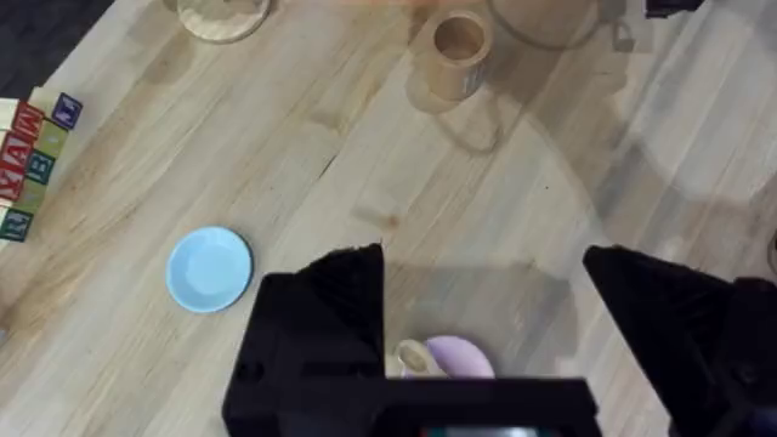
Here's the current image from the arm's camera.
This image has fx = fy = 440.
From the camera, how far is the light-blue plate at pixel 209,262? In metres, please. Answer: approx. 0.411 metres
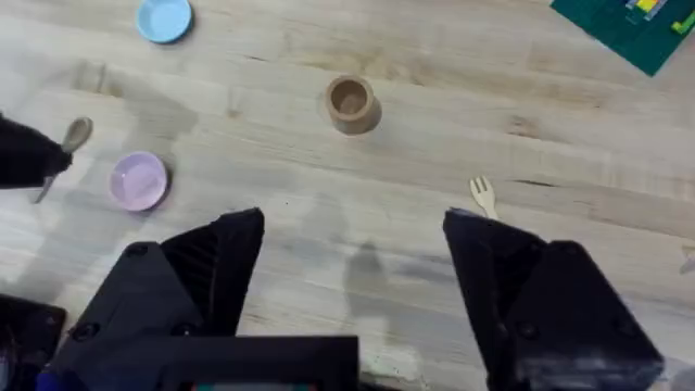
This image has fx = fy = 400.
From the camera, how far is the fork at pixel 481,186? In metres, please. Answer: approx. 0.503 metres
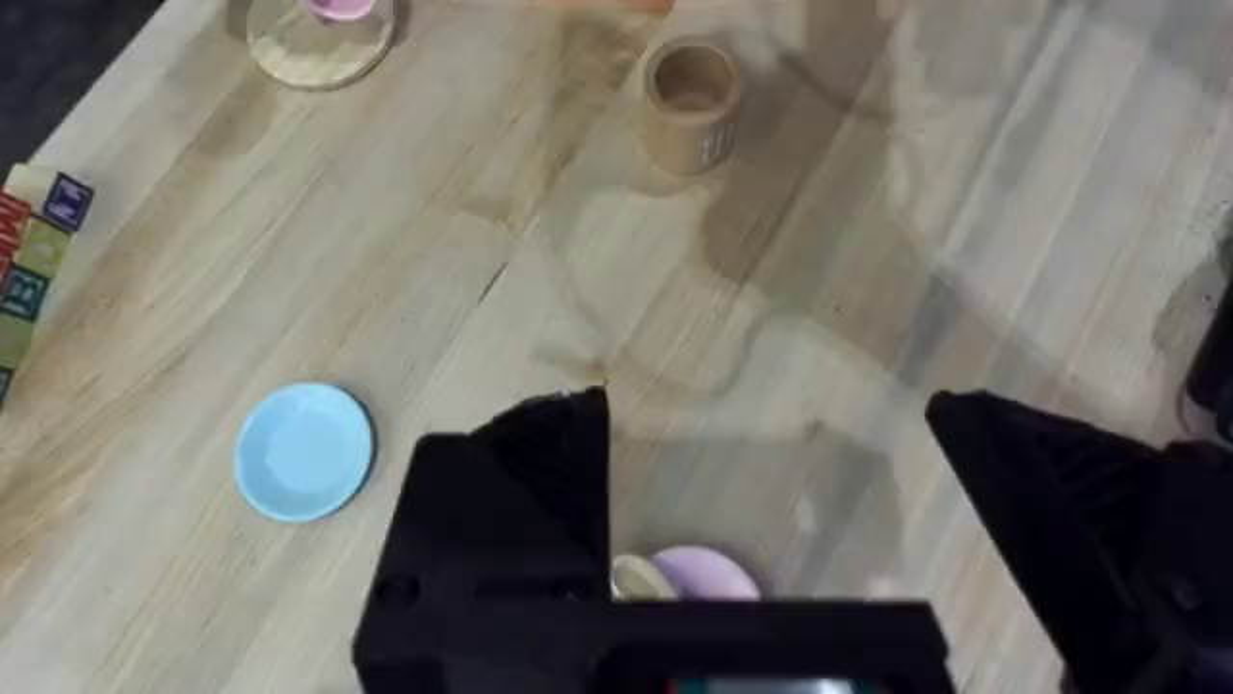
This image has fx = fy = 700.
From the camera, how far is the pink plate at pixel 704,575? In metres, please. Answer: approx. 0.377 metres
